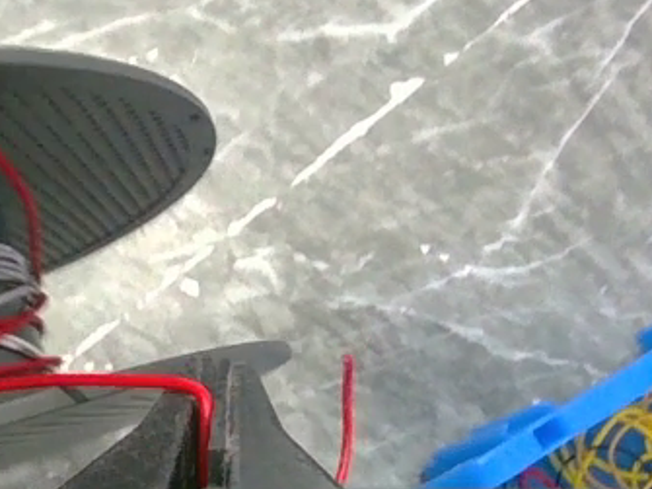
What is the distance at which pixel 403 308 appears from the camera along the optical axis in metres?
0.42

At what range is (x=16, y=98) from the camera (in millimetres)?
153

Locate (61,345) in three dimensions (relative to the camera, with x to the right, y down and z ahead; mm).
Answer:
(-121, 46, 376)

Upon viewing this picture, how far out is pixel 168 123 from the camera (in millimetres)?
188

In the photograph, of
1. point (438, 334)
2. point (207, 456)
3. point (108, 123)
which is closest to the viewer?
point (207, 456)

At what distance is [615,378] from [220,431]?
23.9 cm

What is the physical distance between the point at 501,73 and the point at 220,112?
16.3cm

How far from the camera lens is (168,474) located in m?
0.09

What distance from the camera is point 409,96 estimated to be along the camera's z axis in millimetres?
469

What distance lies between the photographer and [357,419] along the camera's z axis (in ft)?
1.30

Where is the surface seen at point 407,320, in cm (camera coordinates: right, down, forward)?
(4.0, 3.8, 42.1)

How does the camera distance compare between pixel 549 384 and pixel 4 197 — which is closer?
pixel 4 197

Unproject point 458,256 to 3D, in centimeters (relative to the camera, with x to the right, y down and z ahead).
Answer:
(6.7, 0.6, 44.0)

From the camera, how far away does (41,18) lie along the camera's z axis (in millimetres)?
433

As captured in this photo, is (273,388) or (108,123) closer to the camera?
(108,123)

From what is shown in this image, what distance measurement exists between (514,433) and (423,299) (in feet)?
0.45

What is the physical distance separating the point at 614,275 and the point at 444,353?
0.11 m

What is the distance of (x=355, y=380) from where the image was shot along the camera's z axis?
40.4cm

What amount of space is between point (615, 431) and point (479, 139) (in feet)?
0.55

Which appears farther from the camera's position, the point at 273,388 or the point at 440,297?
the point at 440,297

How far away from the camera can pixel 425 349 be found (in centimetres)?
41.7

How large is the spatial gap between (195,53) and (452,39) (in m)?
0.15

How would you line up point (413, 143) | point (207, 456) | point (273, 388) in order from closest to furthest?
point (207, 456) < point (273, 388) < point (413, 143)
